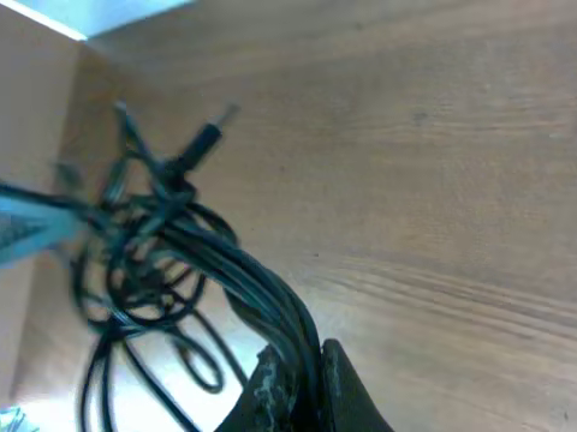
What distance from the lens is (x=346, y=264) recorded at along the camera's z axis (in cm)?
41.7

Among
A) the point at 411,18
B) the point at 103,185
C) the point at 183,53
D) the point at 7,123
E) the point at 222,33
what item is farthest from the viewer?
the point at 7,123

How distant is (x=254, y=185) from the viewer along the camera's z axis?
20.39 inches

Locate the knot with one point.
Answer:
[152, 245]

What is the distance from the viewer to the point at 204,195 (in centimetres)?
57.5

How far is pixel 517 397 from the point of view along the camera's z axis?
11.91 inches

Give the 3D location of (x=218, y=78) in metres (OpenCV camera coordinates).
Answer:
(-0.105, -0.209, 0.598)

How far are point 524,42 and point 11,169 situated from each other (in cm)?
94.3

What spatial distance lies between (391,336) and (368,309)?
0.035m

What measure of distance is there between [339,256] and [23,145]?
778mm

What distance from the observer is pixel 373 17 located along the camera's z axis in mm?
443

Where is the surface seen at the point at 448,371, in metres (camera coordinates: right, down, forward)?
(0.143, 0.139, 0.338)

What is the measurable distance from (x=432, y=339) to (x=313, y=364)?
1.020 ft

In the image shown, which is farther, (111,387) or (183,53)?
(183,53)

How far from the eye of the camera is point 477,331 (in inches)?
12.89

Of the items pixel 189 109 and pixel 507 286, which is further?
pixel 189 109

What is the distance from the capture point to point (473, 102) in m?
0.358

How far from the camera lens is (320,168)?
45.6 cm
